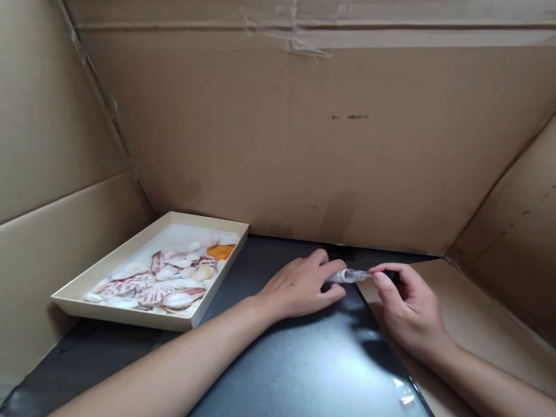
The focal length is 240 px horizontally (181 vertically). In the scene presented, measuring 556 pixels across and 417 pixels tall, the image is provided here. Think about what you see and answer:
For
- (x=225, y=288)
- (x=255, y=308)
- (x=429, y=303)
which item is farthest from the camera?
(x=225, y=288)

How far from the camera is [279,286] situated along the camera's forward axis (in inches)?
11.90

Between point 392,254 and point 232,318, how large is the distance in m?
0.333

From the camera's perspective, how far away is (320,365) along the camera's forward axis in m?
0.256

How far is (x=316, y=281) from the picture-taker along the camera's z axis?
0.992 ft

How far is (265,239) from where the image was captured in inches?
19.56

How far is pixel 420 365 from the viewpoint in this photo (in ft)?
0.738

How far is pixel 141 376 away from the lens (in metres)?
0.197

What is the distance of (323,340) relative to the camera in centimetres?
28.0

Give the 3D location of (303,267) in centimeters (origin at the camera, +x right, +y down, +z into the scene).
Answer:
(3.6, 10.9, 32.2)

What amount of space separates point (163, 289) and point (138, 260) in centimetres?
9.3

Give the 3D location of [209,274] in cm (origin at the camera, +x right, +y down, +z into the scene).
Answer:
(-10.6, 13.8, 37.9)

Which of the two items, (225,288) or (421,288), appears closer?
(421,288)

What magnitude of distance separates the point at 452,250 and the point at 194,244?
46.4 cm

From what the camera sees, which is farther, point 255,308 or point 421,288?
point 255,308

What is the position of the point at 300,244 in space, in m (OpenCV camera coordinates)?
(0.049, 0.099, 0.486)

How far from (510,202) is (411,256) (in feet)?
0.658

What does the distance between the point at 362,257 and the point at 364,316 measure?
0.568ft

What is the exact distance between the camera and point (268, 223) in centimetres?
45.9

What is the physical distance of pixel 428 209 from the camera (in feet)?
1.188

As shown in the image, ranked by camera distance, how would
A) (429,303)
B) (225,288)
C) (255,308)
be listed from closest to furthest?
(429,303)
(255,308)
(225,288)

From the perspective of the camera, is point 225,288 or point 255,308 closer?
point 255,308

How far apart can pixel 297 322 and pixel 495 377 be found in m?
0.200
